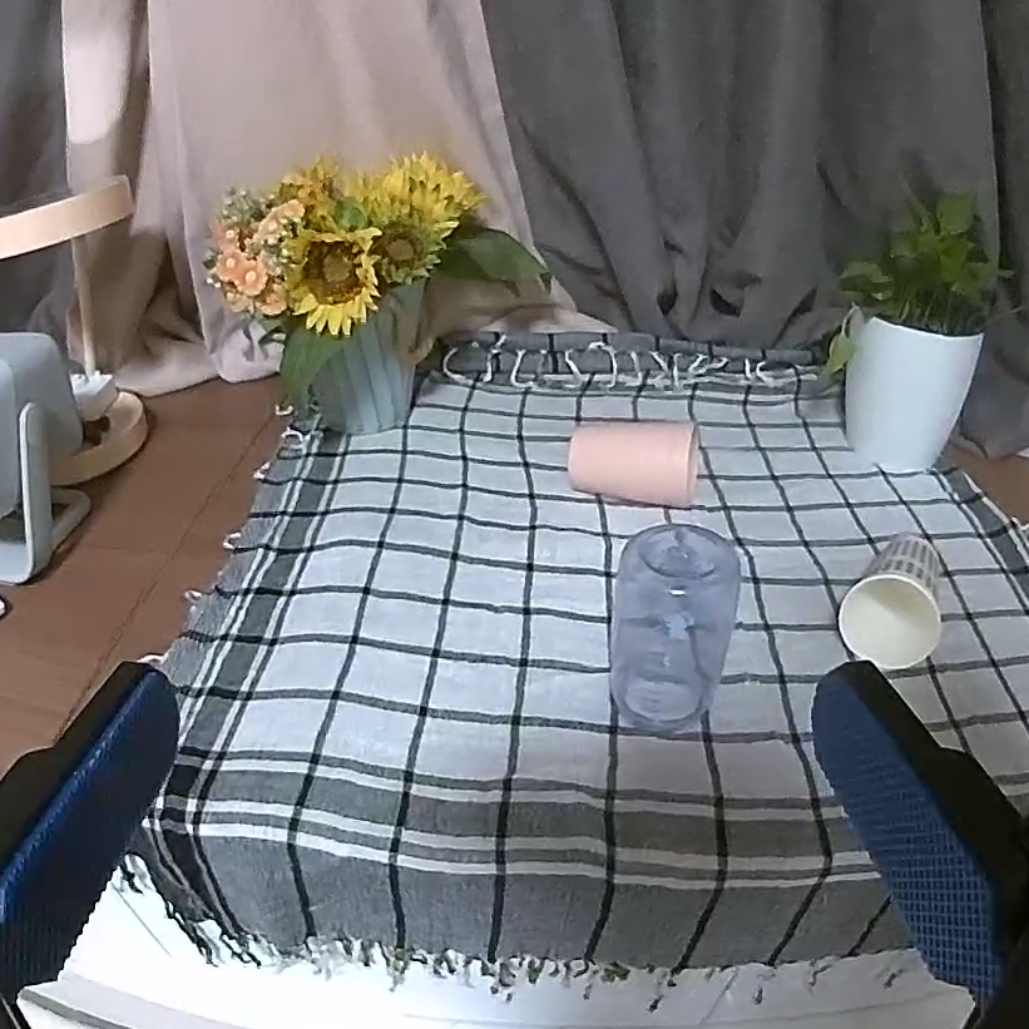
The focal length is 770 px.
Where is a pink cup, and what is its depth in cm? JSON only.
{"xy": [646, 461], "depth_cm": 63.5}
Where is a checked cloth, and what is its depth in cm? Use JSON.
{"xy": [410, 761], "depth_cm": 43.1}
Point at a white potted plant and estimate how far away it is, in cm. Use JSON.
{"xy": [911, 342], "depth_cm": 62.7}
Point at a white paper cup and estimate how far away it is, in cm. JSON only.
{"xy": [890, 614], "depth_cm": 46.6}
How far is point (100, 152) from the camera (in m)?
0.77
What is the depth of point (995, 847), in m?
0.06
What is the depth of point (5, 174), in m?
0.77
